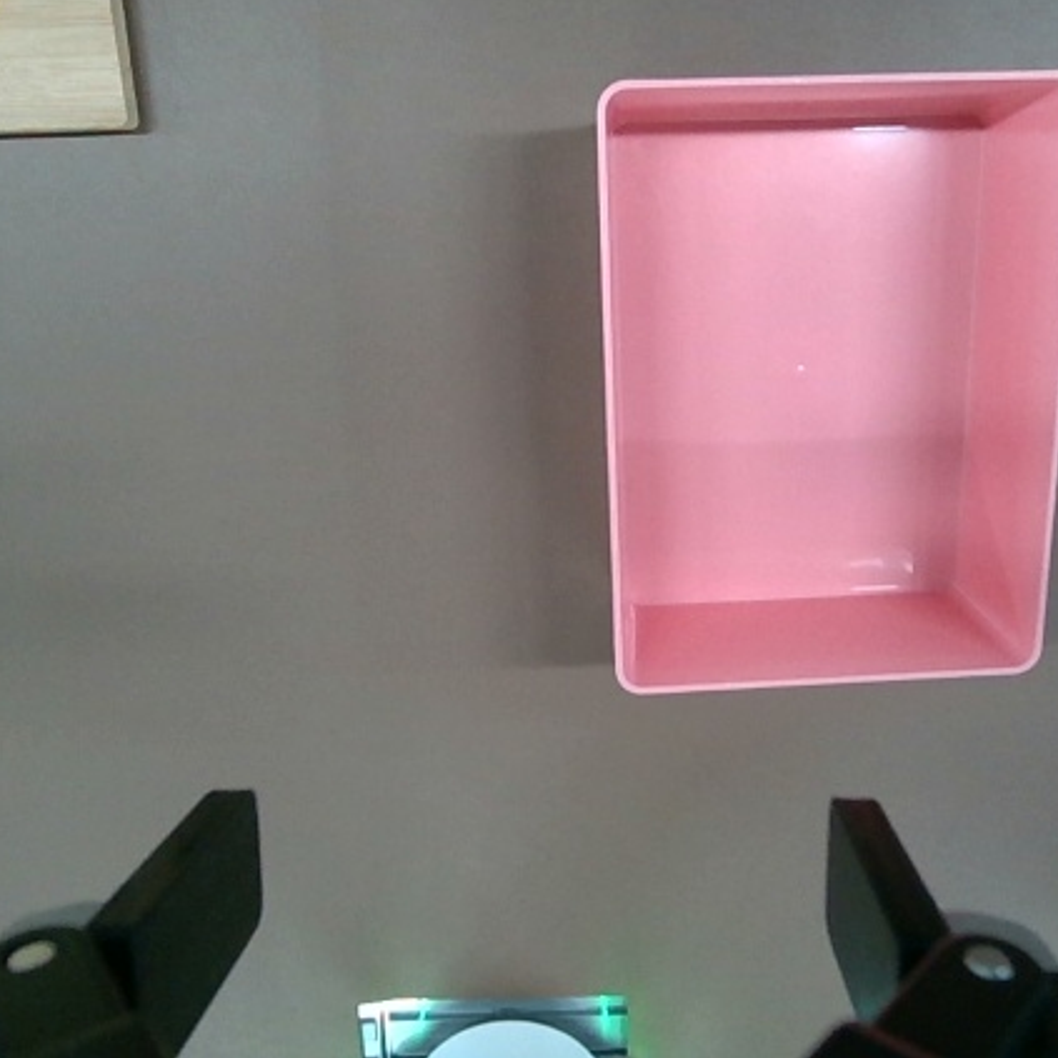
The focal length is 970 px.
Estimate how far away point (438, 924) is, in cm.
68.9
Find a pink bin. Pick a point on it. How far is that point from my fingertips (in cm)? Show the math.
Where the fingertips would meet: pixel (552, 816), depth ≈ 16.4 cm
Pink bin: pixel (1019, 358), depth ≈ 54.5 cm
Forward = object depth − fingertip depth = 54.5 − 16.4 = 38.1 cm
Right of the fingertips ≈ 23.8 cm
Down from the fingertips ≈ -11.9 cm
Distance = √(forward² + right² + down²) = √(38.1² + 23.8² + (-11.9)²) = 46.5 cm
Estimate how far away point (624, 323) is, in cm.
58.6
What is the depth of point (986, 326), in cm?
58.5
